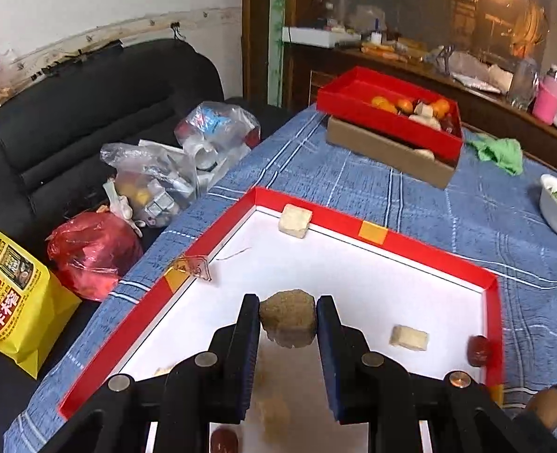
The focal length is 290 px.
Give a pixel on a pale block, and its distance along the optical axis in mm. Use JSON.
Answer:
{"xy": [409, 337], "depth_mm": 178}

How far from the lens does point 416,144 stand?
0.382 m

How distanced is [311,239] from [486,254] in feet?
0.703

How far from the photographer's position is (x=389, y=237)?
0.830 feet

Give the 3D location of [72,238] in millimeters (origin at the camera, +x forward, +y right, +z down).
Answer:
(525, -461, 25)

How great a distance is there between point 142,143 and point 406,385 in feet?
3.201

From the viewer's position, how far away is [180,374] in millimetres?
71

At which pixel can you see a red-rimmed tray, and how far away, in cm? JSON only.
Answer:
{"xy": [430, 248], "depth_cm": 23.9}

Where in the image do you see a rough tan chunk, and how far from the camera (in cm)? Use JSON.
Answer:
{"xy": [287, 323], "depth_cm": 11.1}

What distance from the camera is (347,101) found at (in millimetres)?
396

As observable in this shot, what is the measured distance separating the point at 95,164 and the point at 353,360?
3.057 feet

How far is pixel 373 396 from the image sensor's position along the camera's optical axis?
65mm

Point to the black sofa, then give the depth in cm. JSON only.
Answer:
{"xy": [60, 124], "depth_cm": 67.6}

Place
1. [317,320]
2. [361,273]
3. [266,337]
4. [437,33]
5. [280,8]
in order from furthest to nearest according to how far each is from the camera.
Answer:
1. [280,8]
2. [437,33]
3. [361,273]
4. [266,337]
5. [317,320]

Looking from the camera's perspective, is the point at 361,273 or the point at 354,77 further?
the point at 354,77

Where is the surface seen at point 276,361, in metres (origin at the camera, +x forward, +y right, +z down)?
(0.182, -0.001, 0.092)

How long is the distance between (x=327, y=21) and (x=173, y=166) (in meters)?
0.912

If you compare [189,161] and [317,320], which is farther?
[189,161]

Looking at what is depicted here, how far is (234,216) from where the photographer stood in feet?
0.872

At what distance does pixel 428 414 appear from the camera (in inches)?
2.38

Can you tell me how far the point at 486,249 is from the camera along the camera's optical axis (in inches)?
10.98
